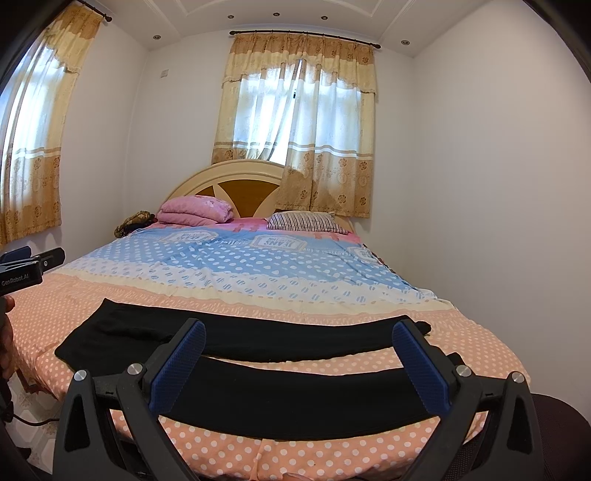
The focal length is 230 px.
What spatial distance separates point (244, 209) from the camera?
6.523 feet

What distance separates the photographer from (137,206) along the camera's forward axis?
191.8 centimetres

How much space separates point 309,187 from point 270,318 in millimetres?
1560

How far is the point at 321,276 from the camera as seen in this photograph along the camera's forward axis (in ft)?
2.777

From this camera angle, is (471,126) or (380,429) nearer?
(380,429)

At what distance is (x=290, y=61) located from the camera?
1611mm

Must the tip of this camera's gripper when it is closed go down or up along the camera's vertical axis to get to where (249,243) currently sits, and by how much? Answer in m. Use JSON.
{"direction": "up", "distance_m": 0.099}

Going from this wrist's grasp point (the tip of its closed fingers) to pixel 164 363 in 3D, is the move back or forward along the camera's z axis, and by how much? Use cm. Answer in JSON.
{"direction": "back", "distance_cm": 6.0}

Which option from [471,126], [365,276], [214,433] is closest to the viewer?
[214,433]

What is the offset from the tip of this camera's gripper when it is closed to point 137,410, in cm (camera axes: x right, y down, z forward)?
(-4.8, 0.9, -8.7)

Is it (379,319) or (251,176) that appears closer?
(379,319)

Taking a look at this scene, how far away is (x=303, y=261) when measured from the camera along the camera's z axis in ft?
3.296

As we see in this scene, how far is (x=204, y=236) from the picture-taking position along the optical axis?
125.8cm

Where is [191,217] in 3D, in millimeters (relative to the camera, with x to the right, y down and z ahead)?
(-795, -280, 1559)

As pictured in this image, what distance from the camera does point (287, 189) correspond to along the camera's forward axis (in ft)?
6.301

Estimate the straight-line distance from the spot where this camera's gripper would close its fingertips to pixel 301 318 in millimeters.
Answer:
448

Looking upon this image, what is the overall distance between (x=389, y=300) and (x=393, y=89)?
7.308ft

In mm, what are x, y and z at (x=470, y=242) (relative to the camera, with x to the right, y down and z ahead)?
(1181, -84, 1223)

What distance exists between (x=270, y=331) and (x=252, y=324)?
0.050 metres

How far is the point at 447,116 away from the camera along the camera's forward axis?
1281 millimetres

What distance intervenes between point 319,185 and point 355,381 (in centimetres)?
178.3

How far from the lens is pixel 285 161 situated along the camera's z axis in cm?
189.7

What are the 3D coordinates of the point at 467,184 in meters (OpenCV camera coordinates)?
(1.194, -0.497, 1.202)

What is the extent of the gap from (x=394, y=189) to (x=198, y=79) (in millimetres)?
2279

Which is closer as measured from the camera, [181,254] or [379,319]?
[379,319]

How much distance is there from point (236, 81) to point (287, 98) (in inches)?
21.41

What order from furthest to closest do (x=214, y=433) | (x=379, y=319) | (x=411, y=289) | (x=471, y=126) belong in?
1. (x=471, y=126)
2. (x=411, y=289)
3. (x=379, y=319)
4. (x=214, y=433)
